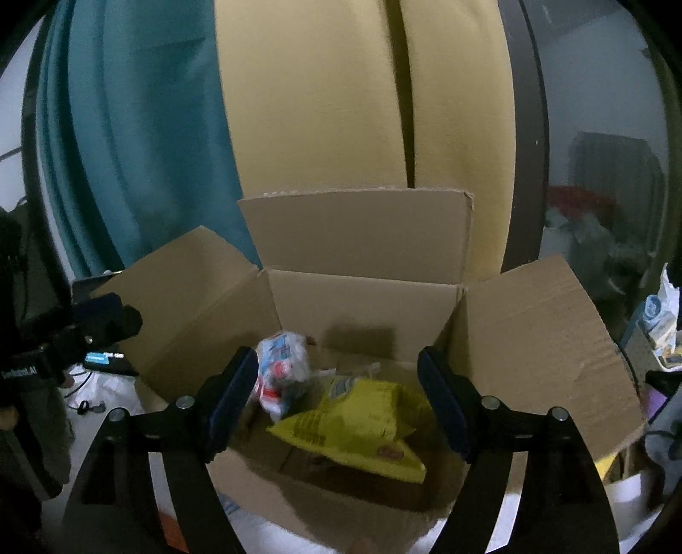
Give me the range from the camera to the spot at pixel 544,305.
16.3 cm
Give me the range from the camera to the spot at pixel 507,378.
13.9 cm
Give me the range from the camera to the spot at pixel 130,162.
23.9 cm
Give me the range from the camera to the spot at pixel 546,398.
10.6 cm
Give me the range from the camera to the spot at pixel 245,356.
10.1 cm
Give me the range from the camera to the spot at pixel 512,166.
17.3 cm
